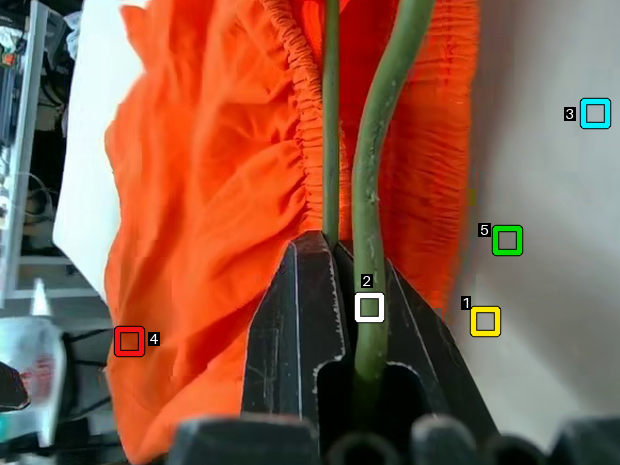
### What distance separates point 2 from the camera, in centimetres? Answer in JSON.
{"result_cm": 6.3}

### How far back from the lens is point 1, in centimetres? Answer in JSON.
{"result_cm": 13.1}

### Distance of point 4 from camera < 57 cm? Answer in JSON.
{"result": true}

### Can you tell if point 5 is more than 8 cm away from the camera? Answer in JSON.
{"result": true}

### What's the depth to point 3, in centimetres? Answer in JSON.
{"result_cm": 11.1}

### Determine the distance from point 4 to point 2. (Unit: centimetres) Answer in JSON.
{"result_cm": 24.7}

